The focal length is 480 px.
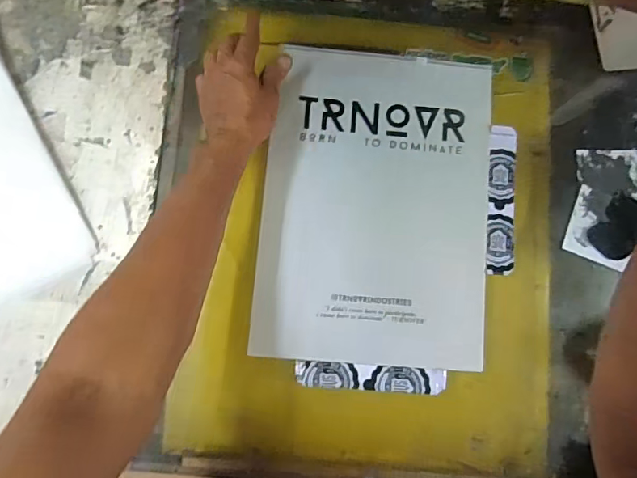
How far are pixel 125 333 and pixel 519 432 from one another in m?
0.423

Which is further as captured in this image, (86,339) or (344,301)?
(344,301)

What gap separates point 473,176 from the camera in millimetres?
539

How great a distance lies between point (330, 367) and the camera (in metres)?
0.510

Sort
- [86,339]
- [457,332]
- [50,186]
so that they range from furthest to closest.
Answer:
[50,186], [457,332], [86,339]

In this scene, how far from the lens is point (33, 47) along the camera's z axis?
537 mm

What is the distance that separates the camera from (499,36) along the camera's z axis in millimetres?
588

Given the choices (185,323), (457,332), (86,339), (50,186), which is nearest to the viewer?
(86,339)

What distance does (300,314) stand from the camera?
0.515 m

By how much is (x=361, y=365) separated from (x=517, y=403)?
0.599ft

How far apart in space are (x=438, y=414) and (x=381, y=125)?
0.331m

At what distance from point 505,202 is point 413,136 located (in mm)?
128

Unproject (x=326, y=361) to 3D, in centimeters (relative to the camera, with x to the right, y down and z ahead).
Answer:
(0.9, 12.9, 51.0)

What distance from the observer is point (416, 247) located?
1.744 ft

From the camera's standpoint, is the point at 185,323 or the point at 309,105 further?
the point at 309,105

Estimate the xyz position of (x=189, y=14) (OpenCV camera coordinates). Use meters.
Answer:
(-0.148, -0.258, 0.549)

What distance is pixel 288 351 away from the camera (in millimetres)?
509

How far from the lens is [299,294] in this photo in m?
0.517

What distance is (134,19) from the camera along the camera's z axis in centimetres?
54.4

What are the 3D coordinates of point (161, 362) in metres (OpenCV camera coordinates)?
(-0.111, 0.087, 0.345)

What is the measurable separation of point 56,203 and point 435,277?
453 millimetres

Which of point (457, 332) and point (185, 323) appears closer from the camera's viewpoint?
point (185, 323)

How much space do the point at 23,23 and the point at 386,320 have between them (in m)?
0.519
